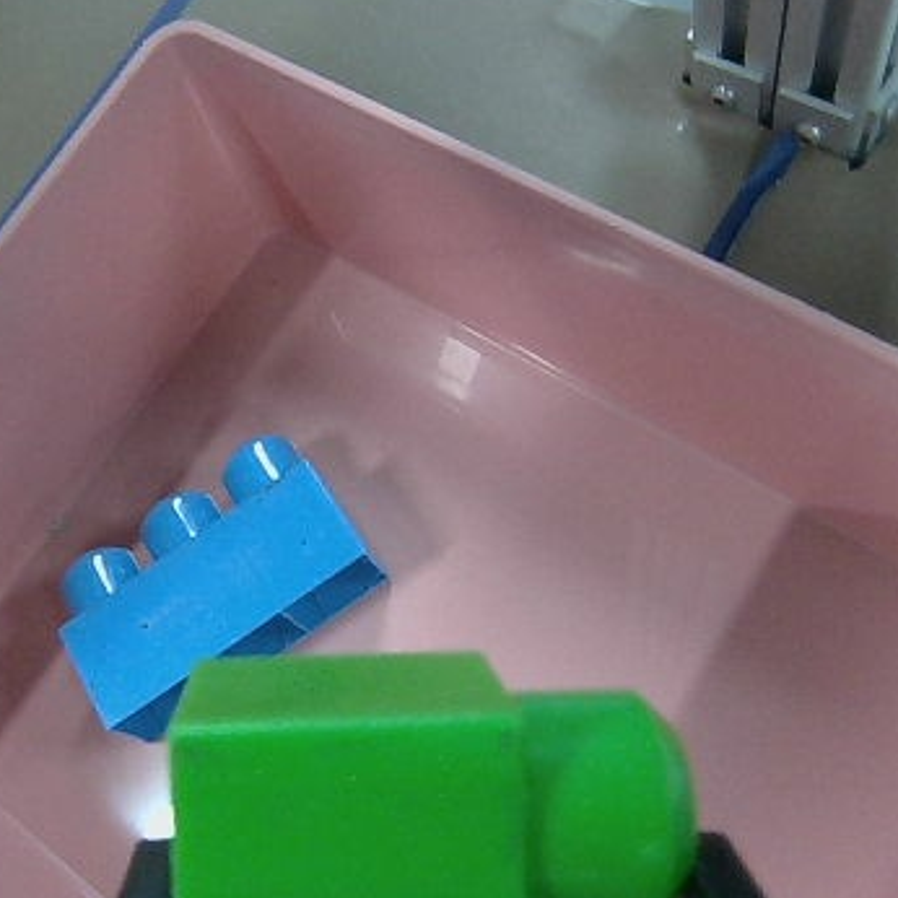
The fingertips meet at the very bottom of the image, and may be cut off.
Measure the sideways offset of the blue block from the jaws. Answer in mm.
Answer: left by 41 mm
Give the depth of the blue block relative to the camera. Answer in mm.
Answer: 367 mm
